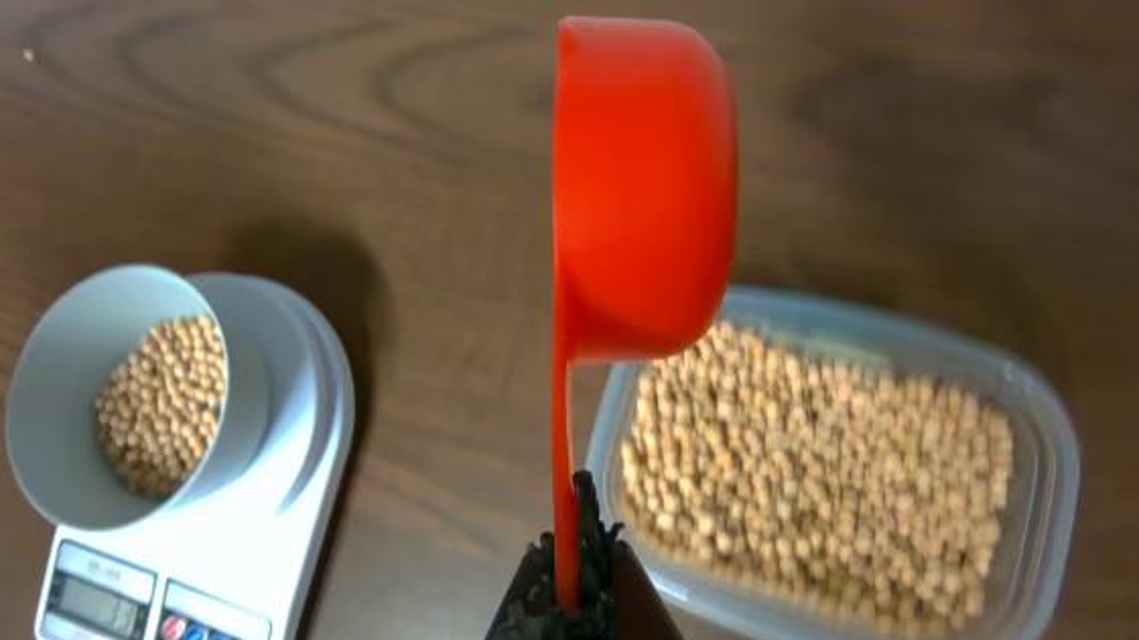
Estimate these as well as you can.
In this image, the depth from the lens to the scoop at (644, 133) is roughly 10 centimeters.
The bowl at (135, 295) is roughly 12 centimeters across.
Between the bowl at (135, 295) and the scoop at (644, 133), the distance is 31 centimeters.
